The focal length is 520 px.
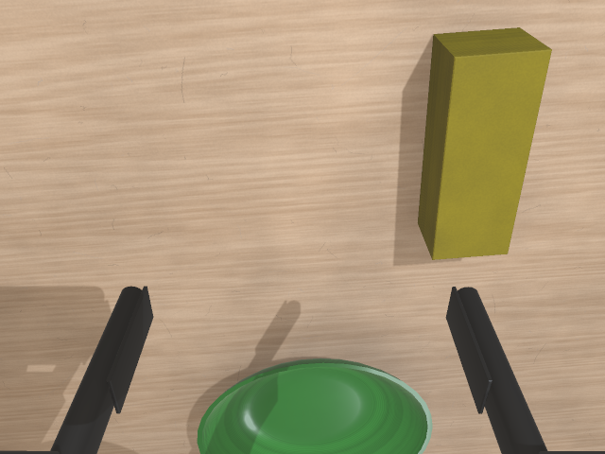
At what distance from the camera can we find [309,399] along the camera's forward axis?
0.338 metres

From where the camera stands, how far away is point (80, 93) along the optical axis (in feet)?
0.711

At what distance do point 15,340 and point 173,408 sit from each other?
0.107 m

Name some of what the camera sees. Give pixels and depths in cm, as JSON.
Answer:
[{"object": "bowl", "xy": [317, 412], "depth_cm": 34.6}, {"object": "block", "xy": [478, 138], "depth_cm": 20.4}]

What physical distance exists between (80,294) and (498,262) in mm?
229

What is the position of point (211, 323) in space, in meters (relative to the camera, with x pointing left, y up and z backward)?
(0.053, -0.055, -0.299)

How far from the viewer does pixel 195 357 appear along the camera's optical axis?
12.39 inches

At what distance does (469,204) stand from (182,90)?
131mm

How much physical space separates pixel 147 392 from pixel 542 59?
0.290 metres

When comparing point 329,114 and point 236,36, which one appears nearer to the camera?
point 236,36

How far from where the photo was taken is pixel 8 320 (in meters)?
0.290

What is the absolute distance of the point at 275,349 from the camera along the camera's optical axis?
12.37 inches

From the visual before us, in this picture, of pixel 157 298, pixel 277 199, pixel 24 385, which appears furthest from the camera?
pixel 24 385

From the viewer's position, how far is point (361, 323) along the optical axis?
1.000 feet

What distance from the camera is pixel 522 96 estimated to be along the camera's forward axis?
0.194 meters

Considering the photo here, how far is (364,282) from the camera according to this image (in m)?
0.286

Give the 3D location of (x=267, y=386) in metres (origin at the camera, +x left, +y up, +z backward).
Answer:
(0.022, -0.101, -0.328)

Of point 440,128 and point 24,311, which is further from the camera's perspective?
point 24,311
